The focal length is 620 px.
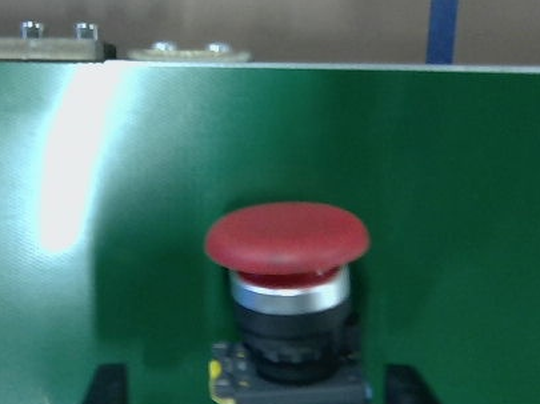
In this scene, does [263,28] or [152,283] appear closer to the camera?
[152,283]

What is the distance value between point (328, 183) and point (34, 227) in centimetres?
8.3

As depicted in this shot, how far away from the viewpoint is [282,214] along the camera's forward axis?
16.7 centimetres

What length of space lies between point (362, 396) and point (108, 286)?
7.4cm

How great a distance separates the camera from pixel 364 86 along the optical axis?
16.7 centimetres

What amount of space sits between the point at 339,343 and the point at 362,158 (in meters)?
0.050

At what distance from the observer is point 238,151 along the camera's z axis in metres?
0.168

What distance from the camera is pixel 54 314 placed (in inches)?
6.81

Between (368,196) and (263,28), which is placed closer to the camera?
(368,196)

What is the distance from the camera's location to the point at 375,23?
0.754ft

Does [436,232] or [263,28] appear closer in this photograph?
[436,232]

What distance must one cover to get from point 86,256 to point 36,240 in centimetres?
1.4

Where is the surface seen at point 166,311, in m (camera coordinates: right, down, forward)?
(-0.030, 0.031, 0.176)

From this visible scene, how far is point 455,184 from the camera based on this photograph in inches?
6.92

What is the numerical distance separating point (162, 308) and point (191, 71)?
0.220 ft

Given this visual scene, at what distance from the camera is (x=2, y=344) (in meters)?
0.173

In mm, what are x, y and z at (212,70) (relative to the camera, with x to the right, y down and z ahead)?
(-15, -35, 163)

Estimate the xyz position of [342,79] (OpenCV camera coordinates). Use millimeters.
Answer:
(19, -33, 166)

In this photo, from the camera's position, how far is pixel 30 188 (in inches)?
6.49

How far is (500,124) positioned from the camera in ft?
0.568

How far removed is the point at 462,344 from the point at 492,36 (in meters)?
0.117
